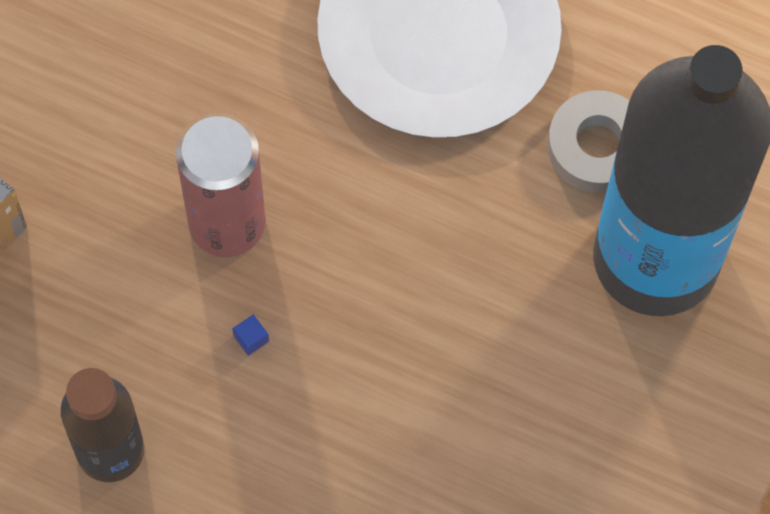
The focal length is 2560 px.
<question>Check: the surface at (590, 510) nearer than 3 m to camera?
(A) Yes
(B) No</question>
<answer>A</answer>
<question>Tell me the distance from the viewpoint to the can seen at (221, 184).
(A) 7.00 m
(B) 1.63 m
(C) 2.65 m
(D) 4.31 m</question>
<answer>B</answer>
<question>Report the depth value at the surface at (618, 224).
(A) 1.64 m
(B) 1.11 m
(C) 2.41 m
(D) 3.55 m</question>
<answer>A</answer>
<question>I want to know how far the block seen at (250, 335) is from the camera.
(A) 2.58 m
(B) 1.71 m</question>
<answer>B</answer>
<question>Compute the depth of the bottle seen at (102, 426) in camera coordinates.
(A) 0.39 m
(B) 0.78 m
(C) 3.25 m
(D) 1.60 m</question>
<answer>D</answer>
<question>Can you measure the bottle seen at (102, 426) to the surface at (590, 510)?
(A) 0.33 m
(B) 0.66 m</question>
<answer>A</answer>
